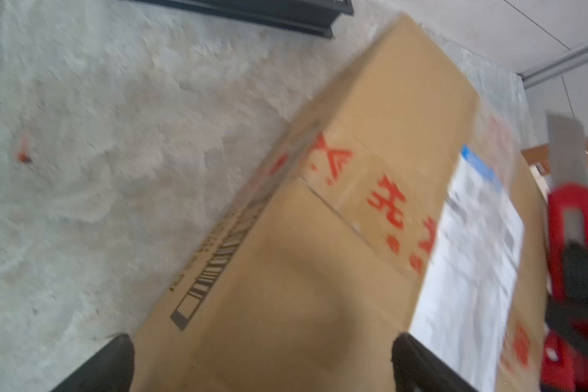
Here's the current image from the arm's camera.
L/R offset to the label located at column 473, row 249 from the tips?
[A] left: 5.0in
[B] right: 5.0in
[B]
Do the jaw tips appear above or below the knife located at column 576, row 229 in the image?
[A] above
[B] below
[B]
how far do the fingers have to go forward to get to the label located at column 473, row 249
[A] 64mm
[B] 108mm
[A]
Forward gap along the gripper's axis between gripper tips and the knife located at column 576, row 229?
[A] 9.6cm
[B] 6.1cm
[A]
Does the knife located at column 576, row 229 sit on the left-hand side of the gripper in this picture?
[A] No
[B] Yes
[A]
